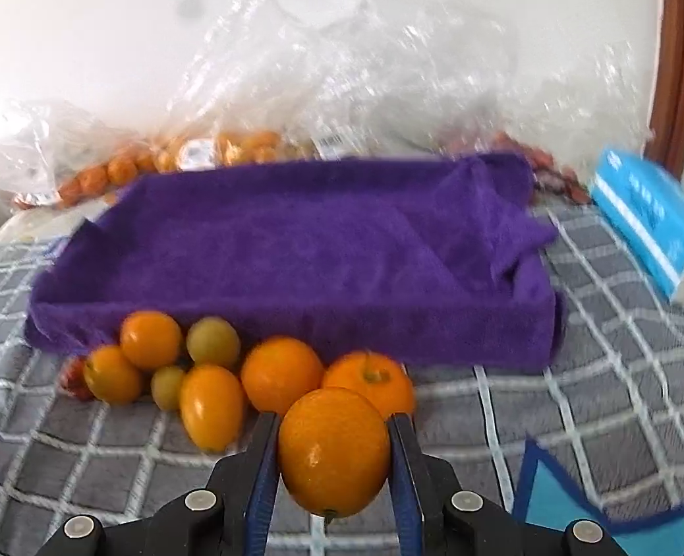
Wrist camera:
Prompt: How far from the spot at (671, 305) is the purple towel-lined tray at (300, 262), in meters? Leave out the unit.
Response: 0.286

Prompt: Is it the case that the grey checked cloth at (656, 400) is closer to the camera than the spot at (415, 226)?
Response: yep

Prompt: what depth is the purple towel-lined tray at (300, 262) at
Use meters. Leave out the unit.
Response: 0.289

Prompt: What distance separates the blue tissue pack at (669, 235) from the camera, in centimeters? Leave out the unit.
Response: 23.3

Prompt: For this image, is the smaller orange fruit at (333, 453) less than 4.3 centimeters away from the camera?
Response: nope

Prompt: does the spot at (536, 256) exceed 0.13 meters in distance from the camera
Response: yep

